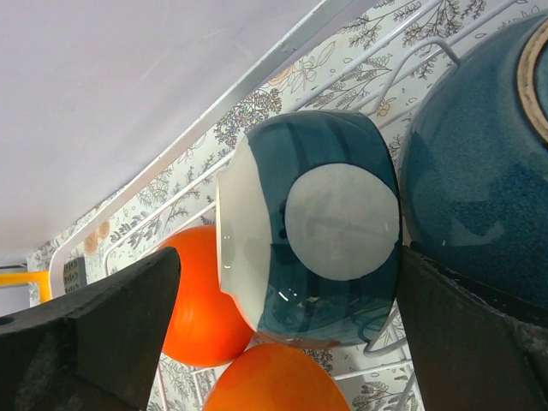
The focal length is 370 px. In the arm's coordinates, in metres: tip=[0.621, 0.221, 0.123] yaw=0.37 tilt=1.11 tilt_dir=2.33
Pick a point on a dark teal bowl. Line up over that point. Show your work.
Dark teal bowl: pixel (524, 158)
Spot straight below the gripper: (284, 255)
Gap right in the picture ≈ 0.085 m
Gap up in the picture ≈ 0.025 m
Picture right, in the arm's axes = (cos(yaw), sin(yaw)) = (cos(0.37), sin(0.37)) = (0.932, 0.362)
Picture up, in the arm's axes = (-sin(yaw), cos(yaw)) = (-0.362, 0.932)
Move = gap right × picture right + gap up × picture up = 0.085 × (0.932, 0.362) + 0.025 × (-0.362, 0.932) = (0.070, 0.054) m
Goal = tip + move = (0.621, 0.221) + (0.070, 0.054) = (0.691, 0.275) m
Distance to move = √(0.070² + 0.054²) = 0.088 m
Lined up already (within 0.02 m)? 0.088 ≥ 0.02, so no
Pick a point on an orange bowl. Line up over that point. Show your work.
Orange bowl: pixel (209, 336)
Spot straight below the gripper: (284, 255)
Gap right in the picture ≈ -0.111 m
Gap up in the picture ≈ -0.058 m
Picture right, in the arm's axes = (cos(yaw), sin(yaw)) = (cos(0.37), sin(0.37)) = (0.932, 0.362)
Picture up, in the arm's axes = (-sin(yaw), cos(yaw)) = (-0.362, 0.932)
Move = gap right × picture right + gap up × picture up = -0.111 × (0.932, 0.362) + (-0.058) × (-0.362, 0.932) = (-0.082, -0.094) m
Goal = tip + move = (0.621, 0.221) + (-0.082, -0.094) = (0.539, 0.127) m
Distance to move = √((-0.082)² + (-0.094)²) = 0.125 m
Lined up already (within 0.02 m)? 0.125 ≥ 0.02, so no
